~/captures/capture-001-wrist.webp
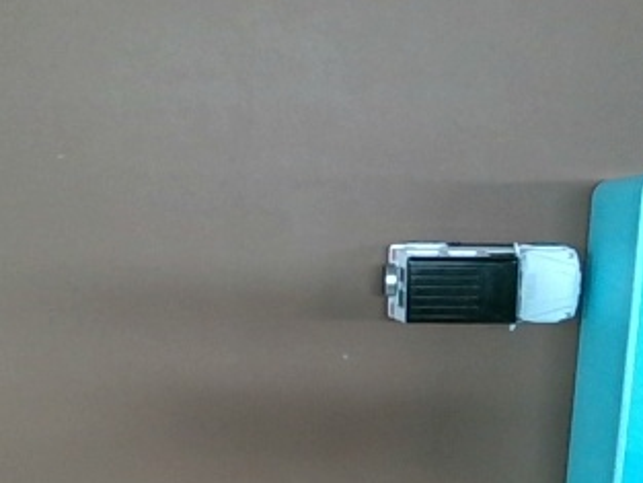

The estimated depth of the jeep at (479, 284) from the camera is 505 mm.
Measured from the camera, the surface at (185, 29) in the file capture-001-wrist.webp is 530 mm away.
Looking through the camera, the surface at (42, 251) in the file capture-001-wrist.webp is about 539 mm away.
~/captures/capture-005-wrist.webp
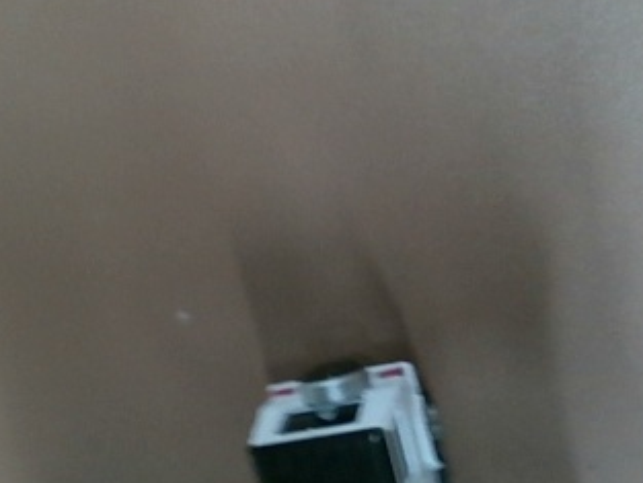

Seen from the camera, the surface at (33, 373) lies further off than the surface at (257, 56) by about 42 mm.
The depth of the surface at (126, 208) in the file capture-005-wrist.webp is 283 mm.
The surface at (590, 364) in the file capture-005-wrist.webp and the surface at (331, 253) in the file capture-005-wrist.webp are 90 mm apart.
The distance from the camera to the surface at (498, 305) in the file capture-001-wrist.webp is 505 mm.
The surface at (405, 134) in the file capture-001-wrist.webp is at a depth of 542 mm.
